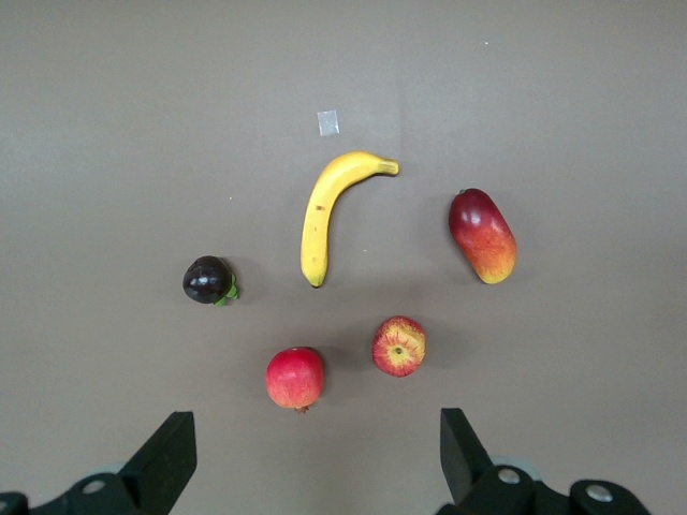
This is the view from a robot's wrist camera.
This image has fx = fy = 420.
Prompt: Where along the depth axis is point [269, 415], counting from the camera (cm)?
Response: about 60.7 centimeters

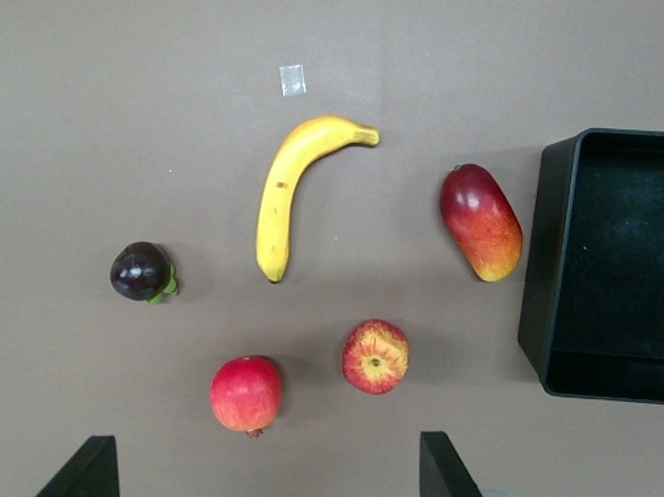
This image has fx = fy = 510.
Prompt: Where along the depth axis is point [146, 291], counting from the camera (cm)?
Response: about 52.5 centimeters

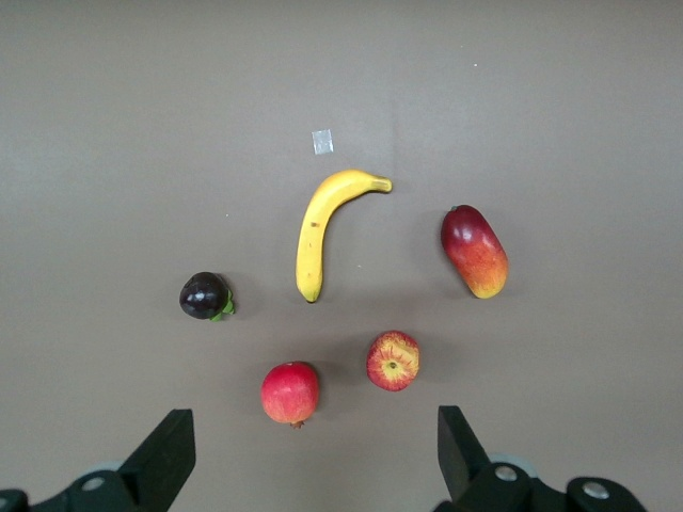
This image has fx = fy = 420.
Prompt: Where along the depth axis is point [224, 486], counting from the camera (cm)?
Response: about 62.3 centimeters

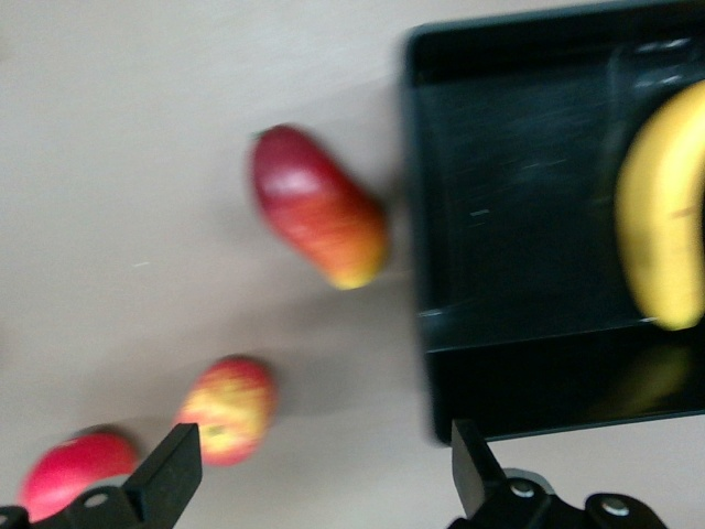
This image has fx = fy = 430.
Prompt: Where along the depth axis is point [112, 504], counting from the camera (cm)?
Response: about 10.1 centimeters

